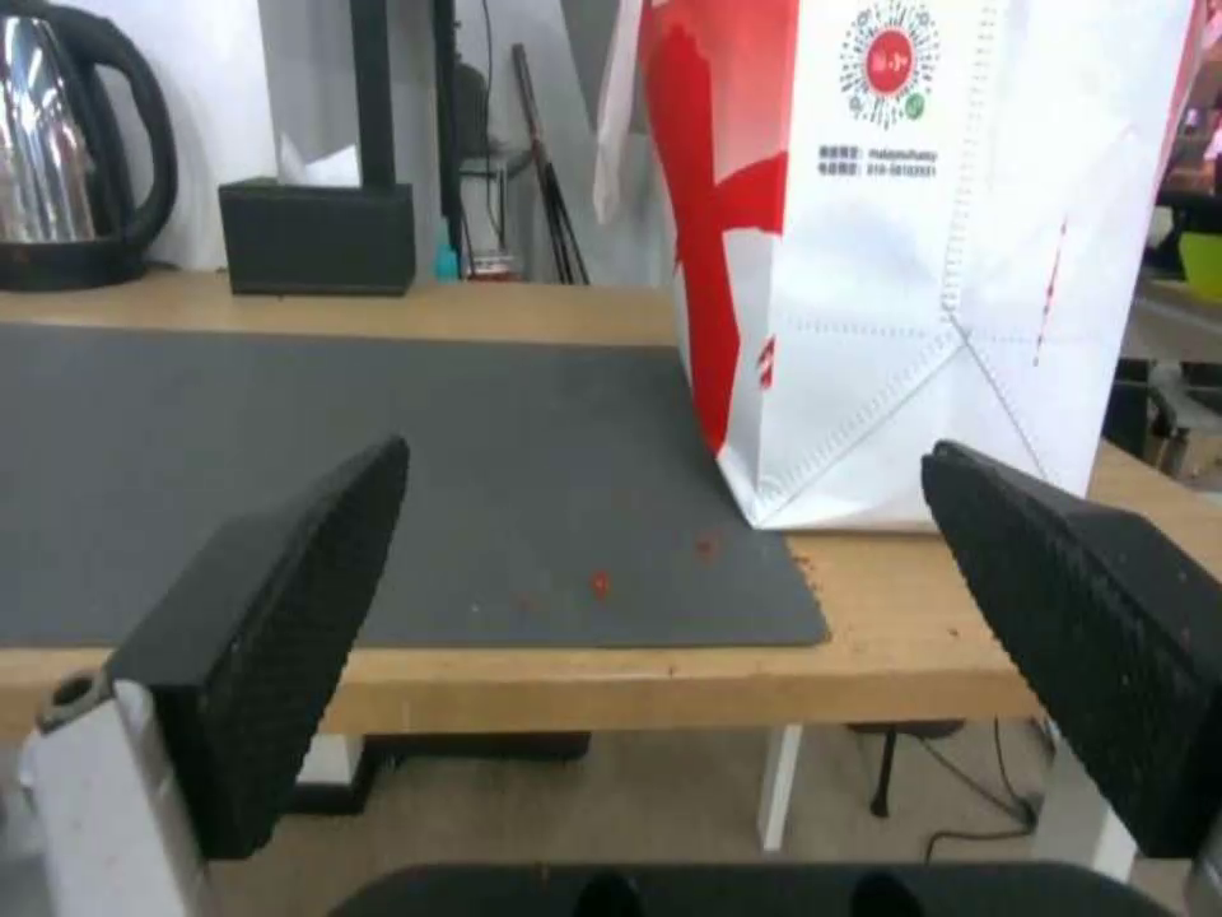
<question>How far is the black tissue box @ (299,240) to the bag @ (910,182)?
[1] 56.4 in
[2] 26.9 in</question>
<answer>2</answer>
<question>nearer the camera? the black tissue box or the bag
[1] the black tissue box
[2] the bag</question>
<answer>2</answer>
<question>What is the longest measurement of the black tissue box?
[1] 15.5 in
[2] 8.4 in
[3] 2.5 in
[4] 4.6 in</question>
<answer>2</answer>
